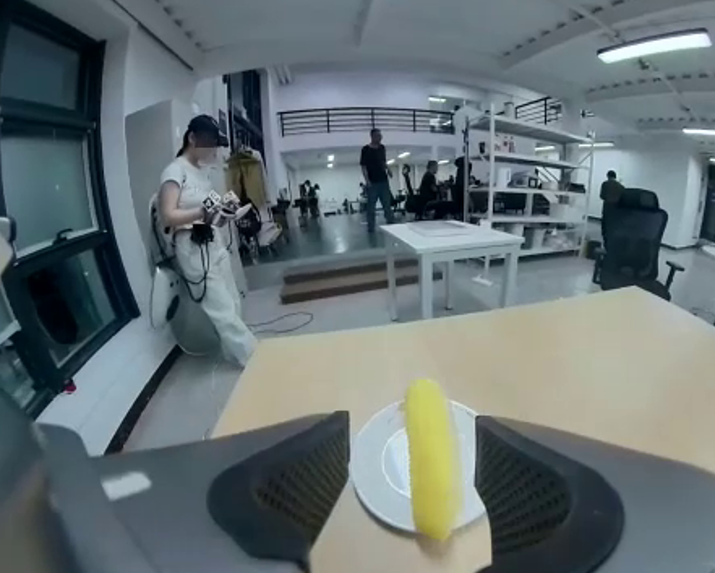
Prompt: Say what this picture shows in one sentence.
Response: A gripper is reaching toward a yellow, corn-like object on a white plate in a large workspace with people in the background.

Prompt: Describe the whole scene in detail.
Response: A gripper's two dark jaws are positioned around a yellow, corn-like object on a white plate, which sits on a light wooden table. Behind it is a large indoor workspace with a white table, metal shelving, a black office chair and an upper level with a railing. A person in a cap and light clothes stands by the windows on the left, and several other people are farther back.

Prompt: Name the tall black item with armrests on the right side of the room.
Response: It is an office chair.

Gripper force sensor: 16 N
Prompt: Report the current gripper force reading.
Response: The gripper force reading is 16 N.

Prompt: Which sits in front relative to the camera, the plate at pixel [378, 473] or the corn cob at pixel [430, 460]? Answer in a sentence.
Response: Between the plate at pixel [378, 473] and the corn cob at pixel [430, 460], the one that comes first in depth is the corn cob.

